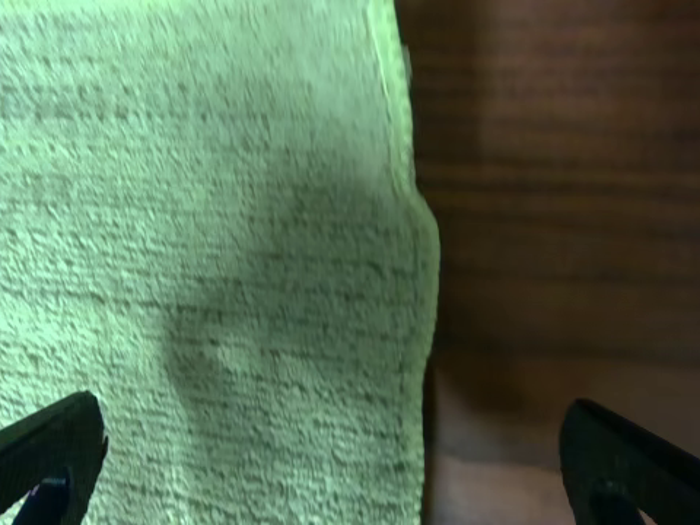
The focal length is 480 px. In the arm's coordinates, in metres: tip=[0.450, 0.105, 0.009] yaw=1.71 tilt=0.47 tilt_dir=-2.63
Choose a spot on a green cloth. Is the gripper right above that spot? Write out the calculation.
Green cloth: at (150, 231)
Spot straight below the gripper: (340, 406)
Offset right in the picture ≈ -0.050 m
Offset up in the picture ≈ 0.042 m
Picture right, in the arm's axes = (cos(yaw), sin(yaw)) = (cos(1.71), sin(1.71)) = (-0.139, 0.990)
Picture up, in the arm's axes = (-sin(yaw), cos(yaw)) = (-0.990, -0.139)
Move = offset right × picture right + offset up × picture up = -0.050 × (-0.139, 0.990) + 0.042 × (-0.990, -0.139) = (-0.035, -0.055) m
Goal = tip + move = (0.450, 0.105) + (-0.035, -0.055) = (0.415, 0.050) m
Length of the move = √((-0.035)² + (-0.055)²) = 0.065 m
Lined up (within 0.02 m)? 0.065 ≥ 0.02, so no
